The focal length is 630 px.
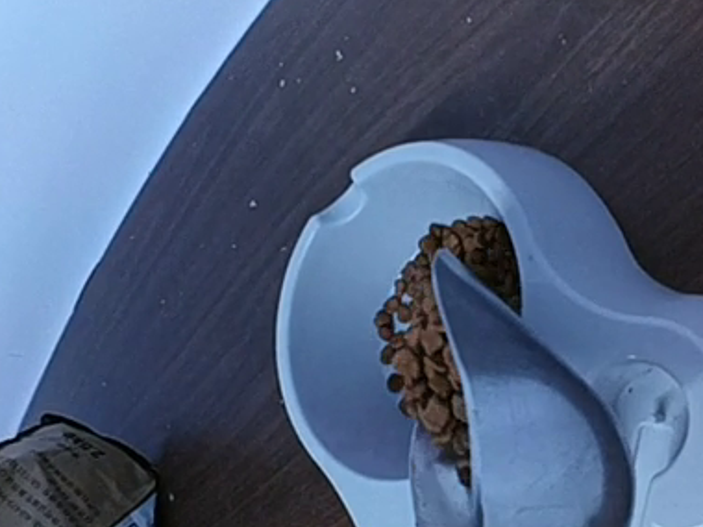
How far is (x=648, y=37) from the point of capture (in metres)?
0.226

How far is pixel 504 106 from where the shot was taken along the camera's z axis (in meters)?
0.276

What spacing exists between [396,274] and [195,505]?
245mm

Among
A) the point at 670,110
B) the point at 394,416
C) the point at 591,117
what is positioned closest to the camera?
the point at 670,110

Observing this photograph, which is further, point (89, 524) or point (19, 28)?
point (19, 28)

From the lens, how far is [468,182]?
22.5cm

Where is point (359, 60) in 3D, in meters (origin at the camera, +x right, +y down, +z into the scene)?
(0.003, -0.122, 0.366)

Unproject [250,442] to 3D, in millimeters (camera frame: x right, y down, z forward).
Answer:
(-64, 109, 373)

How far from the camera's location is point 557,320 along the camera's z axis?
0.588 ft

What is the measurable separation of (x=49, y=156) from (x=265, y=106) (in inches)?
10.23

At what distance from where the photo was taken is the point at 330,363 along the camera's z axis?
0.912ft

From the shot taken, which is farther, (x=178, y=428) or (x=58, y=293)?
(x=58, y=293)

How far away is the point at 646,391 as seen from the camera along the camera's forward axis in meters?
0.158

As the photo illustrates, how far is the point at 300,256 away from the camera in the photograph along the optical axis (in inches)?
11.08

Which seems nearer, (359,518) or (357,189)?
(359,518)

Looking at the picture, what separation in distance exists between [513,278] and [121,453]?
361mm

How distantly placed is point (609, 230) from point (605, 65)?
0.076 m

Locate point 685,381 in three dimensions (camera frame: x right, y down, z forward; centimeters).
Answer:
(8.7, 3.1, 14.6)

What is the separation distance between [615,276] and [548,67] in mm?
114

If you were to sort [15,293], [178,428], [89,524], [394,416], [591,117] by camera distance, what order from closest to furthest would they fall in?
1. [591,117]
2. [394,416]
3. [89,524]
4. [178,428]
5. [15,293]

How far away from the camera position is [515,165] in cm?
21.6

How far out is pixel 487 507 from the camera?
0.290ft

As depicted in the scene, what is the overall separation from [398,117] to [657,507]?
24.0cm
